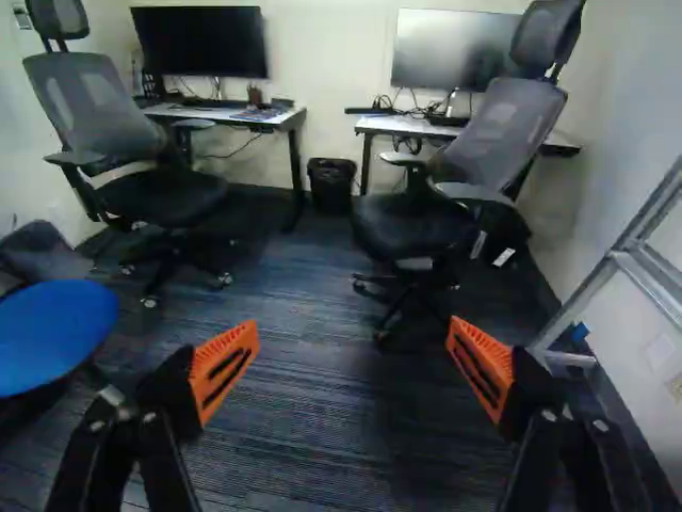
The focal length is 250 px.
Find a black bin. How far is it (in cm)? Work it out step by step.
Location: (331, 180)
Opposite edges: (331, 158), (331, 214)
Size in pixels = 214 - 158 = 56 px
True size ~ 43.7 cm
Depth = focal length * true size / size in pixels = 250 * 43.7 / 56 = 195.1 cm
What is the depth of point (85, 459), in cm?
8.6
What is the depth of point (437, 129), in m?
1.448
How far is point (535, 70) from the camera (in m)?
0.810
